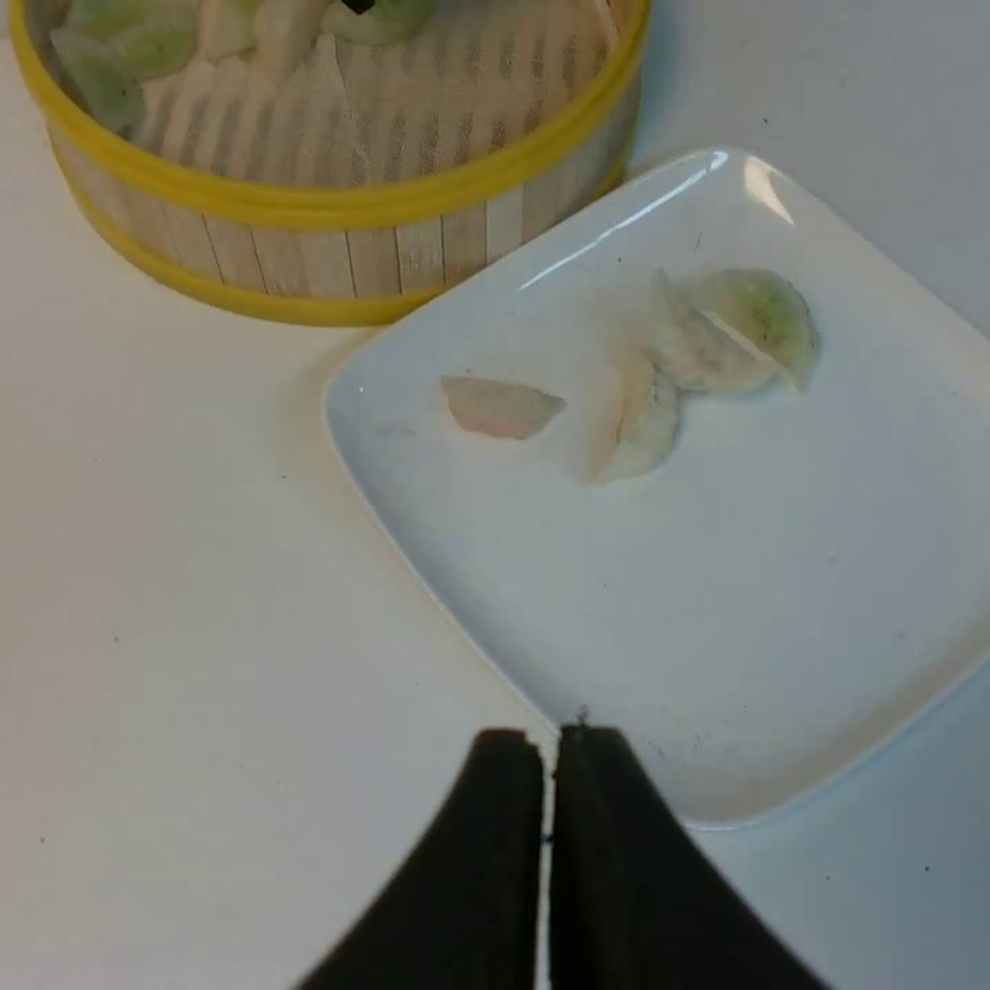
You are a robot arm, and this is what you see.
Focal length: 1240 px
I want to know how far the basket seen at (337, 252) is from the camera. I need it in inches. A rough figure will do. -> About 19 inches from the camera.
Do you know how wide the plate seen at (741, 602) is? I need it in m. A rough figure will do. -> It's about 0.24 meters across.
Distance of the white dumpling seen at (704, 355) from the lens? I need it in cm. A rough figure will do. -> The depth is 50 centimeters.
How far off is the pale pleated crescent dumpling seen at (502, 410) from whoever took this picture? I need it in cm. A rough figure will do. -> Around 49 centimeters.
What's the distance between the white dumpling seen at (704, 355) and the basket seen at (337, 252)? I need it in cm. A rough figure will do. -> ~15 centimeters
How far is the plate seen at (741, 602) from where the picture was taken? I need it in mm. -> It's 453 millimeters away.
